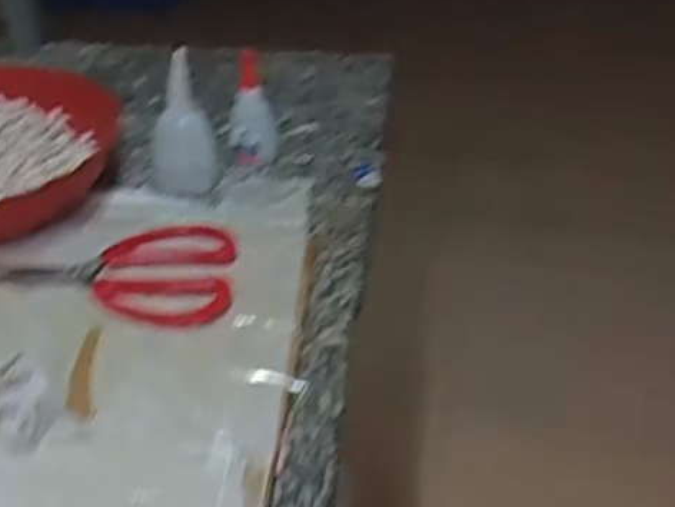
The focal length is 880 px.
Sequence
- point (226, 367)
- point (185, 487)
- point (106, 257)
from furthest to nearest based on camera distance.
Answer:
point (106, 257) > point (226, 367) > point (185, 487)

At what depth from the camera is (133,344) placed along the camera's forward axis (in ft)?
1.65

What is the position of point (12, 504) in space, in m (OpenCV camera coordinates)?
(-0.156, 0.121, 0.409)

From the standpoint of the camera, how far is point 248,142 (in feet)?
2.22

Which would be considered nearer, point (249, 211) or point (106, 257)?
point (106, 257)

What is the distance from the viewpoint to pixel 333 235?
612mm

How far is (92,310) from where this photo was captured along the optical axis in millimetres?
528

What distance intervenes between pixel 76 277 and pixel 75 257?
0.02 m

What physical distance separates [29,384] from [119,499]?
0.259 ft

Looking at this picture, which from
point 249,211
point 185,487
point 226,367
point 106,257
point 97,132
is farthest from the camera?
point 97,132

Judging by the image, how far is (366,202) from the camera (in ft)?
2.15

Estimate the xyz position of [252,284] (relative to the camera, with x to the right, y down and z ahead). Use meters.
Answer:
(-0.054, 0.020, 0.553)

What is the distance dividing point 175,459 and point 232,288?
139mm

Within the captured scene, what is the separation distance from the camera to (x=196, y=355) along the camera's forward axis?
0.50m

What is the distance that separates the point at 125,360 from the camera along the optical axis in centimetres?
49.0

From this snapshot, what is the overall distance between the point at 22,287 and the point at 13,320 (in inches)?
1.32

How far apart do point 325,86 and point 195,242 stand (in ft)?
1.01

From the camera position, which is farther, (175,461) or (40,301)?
(40,301)

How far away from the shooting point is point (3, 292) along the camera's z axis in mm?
542

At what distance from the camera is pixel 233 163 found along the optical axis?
27.35 inches

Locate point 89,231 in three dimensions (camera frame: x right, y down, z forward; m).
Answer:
(-0.177, -0.016, 0.610)

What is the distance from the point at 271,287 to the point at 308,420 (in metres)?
0.11

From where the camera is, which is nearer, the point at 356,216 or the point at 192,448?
the point at 192,448
